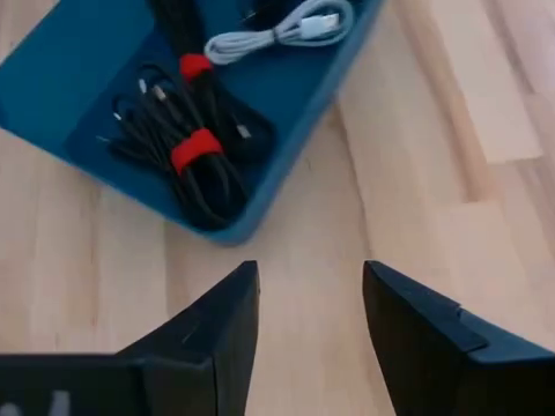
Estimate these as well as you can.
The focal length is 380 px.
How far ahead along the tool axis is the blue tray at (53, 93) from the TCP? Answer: 18.2 cm or so.
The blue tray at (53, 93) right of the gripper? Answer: no
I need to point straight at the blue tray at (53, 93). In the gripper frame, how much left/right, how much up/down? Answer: Move the gripper 17.3 cm to the left and 4.2 cm up.
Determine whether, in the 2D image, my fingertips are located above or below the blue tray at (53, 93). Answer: The fingertips appear below the blue tray at (53, 93) in the 2D image.
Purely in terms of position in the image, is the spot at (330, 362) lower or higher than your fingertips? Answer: In the image, the spot at (330, 362) appears lower than the fingertips.
